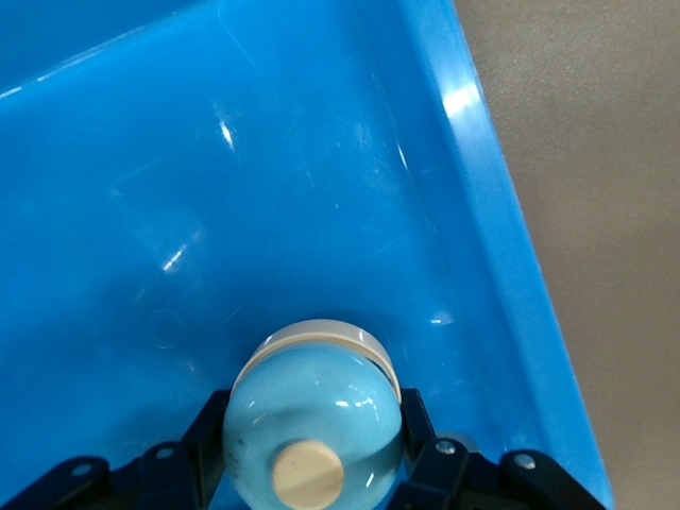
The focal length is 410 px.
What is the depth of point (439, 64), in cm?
12.2
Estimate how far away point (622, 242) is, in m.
0.156
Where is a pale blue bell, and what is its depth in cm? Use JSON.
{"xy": [312, 414], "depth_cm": 12.1}
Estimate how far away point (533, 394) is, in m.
0.133
